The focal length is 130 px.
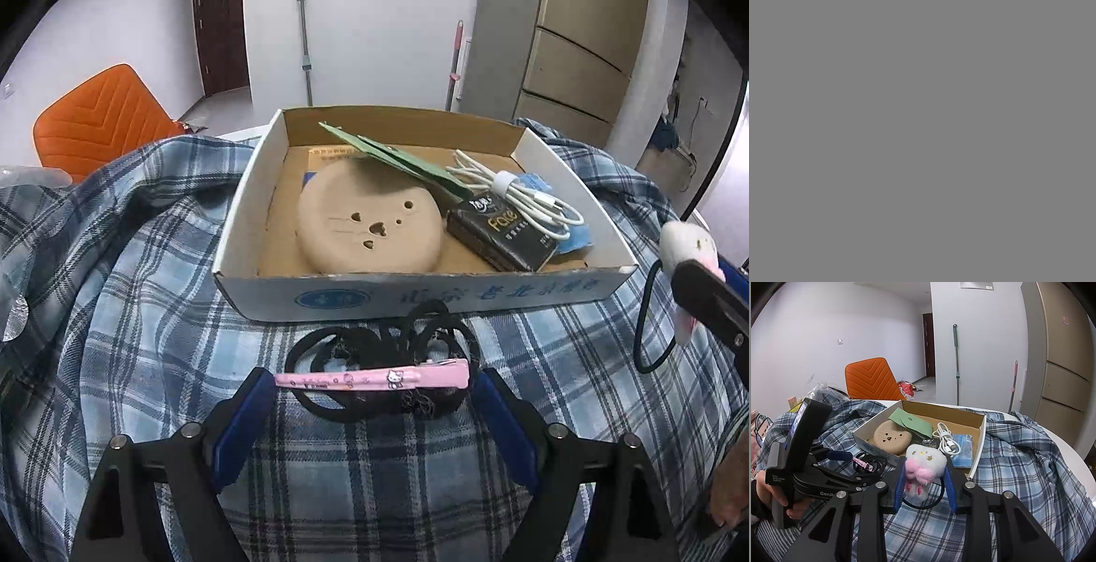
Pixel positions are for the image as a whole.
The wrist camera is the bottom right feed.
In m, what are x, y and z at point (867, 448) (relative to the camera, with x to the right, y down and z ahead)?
(-0.108, 0.045, 0.242)

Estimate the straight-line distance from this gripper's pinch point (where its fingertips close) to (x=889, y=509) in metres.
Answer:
0.070

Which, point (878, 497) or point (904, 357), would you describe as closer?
point (878, 497)

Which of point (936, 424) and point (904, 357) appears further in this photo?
point (904, 357)

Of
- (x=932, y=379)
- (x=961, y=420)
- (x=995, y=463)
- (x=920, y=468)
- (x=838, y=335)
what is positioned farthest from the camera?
(x=932, y=379)

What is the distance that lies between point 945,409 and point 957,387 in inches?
42.81

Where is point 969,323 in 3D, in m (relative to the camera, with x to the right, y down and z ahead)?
(0.445, -0.974, 0.916)

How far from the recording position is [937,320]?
1014 mm

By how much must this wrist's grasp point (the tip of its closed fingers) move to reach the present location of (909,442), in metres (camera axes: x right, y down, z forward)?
(-0.026, -0.004, 0.127)

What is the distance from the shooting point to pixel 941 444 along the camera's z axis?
235 mm

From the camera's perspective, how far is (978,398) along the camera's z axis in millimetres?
1284

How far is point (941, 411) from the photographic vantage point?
33.4 centimetres

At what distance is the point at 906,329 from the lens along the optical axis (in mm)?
2618

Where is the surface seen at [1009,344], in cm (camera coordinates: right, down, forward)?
(80.5, -75.6, 86.4)

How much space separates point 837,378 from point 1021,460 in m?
2.021

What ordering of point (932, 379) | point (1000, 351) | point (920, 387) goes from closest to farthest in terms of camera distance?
point (1000, 351), point (920, 387), point (932, 379)

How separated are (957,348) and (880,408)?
112.1cm

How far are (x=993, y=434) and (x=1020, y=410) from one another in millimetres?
1177

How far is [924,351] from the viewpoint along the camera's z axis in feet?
12.206

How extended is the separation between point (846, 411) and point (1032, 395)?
1.214m

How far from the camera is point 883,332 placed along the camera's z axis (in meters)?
2.003

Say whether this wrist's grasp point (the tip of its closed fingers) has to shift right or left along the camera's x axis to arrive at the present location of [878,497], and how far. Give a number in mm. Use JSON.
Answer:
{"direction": "left", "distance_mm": 27}

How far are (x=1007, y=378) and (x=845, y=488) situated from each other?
1401mm

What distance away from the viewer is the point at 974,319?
2.879 ft

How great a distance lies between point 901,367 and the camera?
2.858m

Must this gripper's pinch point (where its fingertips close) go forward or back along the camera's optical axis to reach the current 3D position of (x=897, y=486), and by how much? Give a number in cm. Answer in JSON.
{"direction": "back", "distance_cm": 5.0}
